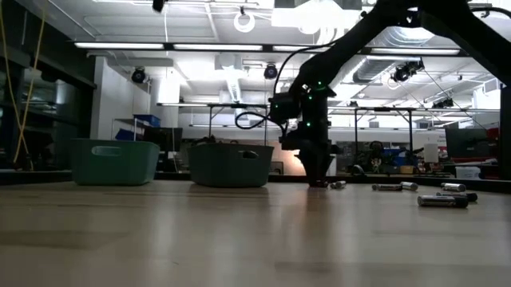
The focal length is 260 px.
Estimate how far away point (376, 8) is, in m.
0.515
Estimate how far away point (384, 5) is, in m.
0.508
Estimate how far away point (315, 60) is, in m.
0.569
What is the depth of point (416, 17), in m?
0.495
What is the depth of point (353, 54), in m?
0.562
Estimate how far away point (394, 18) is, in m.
0.537
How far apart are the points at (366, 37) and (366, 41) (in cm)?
1.4
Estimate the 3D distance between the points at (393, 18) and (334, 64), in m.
0.143
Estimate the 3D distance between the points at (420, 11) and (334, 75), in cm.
18.7
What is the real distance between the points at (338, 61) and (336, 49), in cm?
2.7
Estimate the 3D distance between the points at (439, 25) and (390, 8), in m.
0.093
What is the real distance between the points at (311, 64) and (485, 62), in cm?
29.5
